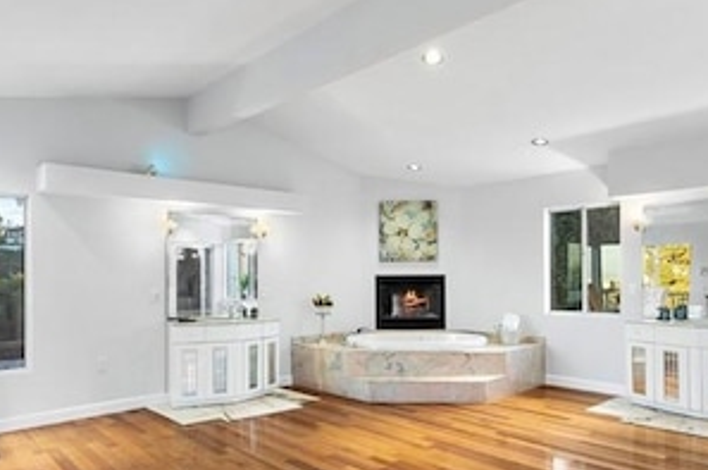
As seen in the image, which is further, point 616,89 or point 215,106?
point 215,106

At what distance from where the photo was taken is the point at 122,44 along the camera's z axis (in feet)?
14.0

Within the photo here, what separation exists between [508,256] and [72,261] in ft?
17.7

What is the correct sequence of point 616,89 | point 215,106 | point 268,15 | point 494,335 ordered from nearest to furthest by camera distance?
point 268,15, point 616,89, point 215,106, point 494,335

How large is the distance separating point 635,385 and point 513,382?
4.22 ft

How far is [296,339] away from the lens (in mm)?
7483

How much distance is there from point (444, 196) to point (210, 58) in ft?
14.8

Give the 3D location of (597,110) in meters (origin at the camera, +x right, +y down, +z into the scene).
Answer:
(2.11, -1.04, 5.49)

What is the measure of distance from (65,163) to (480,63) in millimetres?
3892

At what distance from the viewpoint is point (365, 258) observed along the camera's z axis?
838 cm

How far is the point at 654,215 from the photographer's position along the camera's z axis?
6.59 m

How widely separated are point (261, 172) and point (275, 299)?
5.16 feet

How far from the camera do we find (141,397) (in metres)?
5.97

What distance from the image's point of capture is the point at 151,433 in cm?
501

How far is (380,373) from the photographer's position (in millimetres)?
6629

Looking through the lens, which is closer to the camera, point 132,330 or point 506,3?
point 506,3

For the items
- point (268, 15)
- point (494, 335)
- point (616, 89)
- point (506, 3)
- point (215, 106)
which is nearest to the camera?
point (506, 3)

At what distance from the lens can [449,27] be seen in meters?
3.55

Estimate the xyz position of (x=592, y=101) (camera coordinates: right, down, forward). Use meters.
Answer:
(1.99, -1.07, 5.28)

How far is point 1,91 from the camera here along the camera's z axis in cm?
504

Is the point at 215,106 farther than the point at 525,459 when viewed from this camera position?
Yes

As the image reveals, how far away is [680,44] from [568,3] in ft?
3.09

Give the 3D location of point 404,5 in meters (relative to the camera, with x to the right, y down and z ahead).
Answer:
(0.28, -1.35, 3.79)
